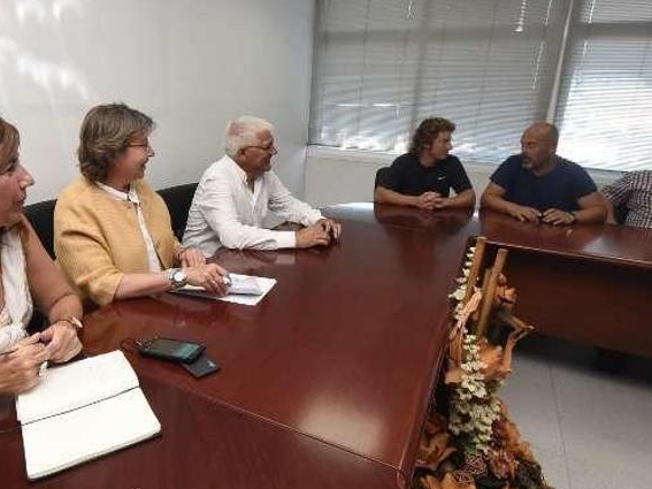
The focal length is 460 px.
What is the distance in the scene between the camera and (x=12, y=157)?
932mm

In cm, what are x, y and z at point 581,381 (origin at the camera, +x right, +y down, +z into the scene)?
(134, 73, 268)

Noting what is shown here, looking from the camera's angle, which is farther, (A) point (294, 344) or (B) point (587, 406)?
(B) point (587, 406)

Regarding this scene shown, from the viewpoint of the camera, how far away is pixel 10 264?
1054 mm

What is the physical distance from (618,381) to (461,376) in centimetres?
206

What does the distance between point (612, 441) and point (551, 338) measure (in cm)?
101

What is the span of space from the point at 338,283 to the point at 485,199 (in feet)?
6.08

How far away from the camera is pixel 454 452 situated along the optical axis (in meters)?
1.19

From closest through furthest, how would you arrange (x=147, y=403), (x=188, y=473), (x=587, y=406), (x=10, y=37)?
(x=188, y=473), (x=147, y=403), (x=10, y=37), (x=587, y=406)

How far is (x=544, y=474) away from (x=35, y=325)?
6.50 feet

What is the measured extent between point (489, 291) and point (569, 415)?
1377 mm

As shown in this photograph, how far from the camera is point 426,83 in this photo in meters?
4.43

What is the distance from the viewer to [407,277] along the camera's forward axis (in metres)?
1.67

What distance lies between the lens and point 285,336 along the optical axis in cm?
116

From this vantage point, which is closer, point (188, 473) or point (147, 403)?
point (188, 473)

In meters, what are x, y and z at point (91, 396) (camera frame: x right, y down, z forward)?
(-0.44, 0.29, 0.83)

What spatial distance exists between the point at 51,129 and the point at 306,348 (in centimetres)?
177

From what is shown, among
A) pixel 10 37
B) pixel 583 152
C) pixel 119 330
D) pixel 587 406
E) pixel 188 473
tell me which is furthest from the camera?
pixel 583 152

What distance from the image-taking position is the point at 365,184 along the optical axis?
4743 millimetres

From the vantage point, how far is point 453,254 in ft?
6.65

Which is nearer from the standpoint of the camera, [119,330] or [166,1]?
[119,330]

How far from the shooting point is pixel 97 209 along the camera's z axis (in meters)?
1.43

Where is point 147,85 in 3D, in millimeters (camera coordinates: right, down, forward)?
(-1057, -939, 2587)
